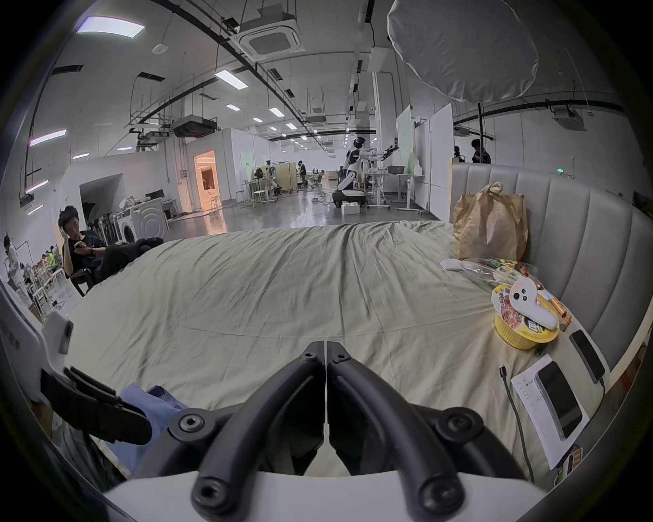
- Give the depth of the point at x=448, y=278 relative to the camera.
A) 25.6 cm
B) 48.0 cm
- B
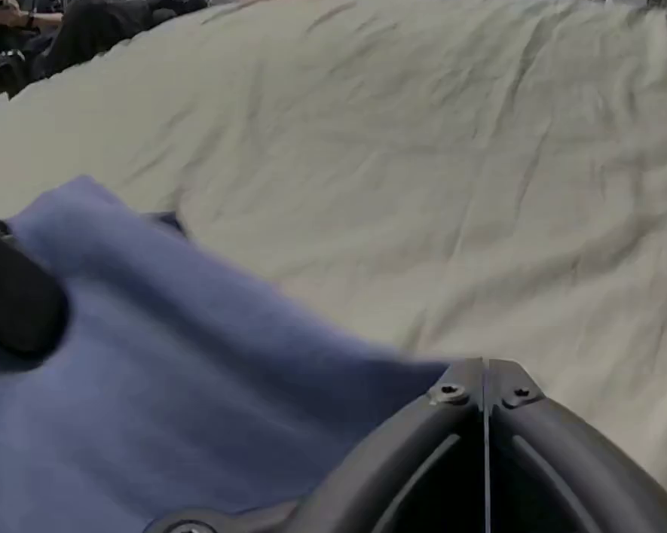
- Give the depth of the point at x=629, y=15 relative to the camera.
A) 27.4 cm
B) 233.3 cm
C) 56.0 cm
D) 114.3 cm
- C
